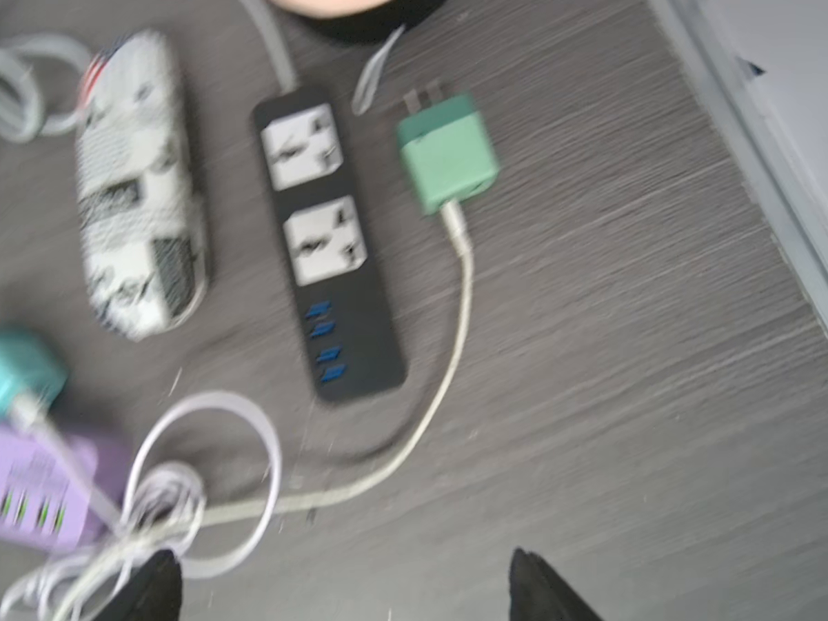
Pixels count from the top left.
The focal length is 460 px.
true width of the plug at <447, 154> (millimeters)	45
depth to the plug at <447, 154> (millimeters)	246
